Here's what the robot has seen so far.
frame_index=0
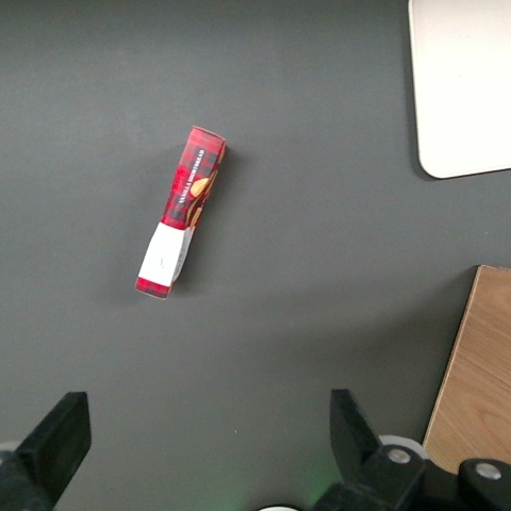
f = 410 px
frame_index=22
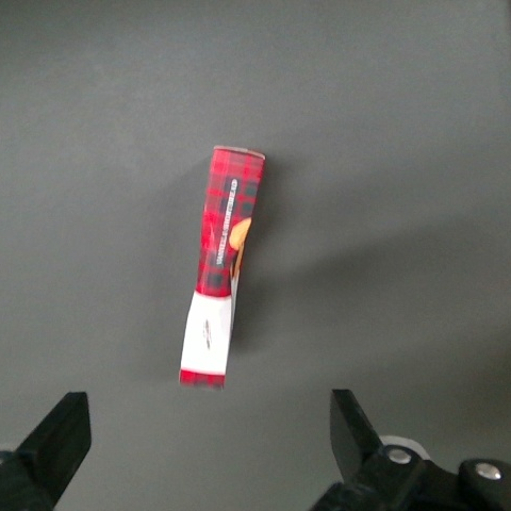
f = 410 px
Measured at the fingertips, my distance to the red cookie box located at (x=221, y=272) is 17.1 cm.
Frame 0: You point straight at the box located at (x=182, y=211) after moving 5.0 cm to the left and 5.6 cm up.
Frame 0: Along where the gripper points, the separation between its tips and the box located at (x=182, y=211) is 33.5 cm.
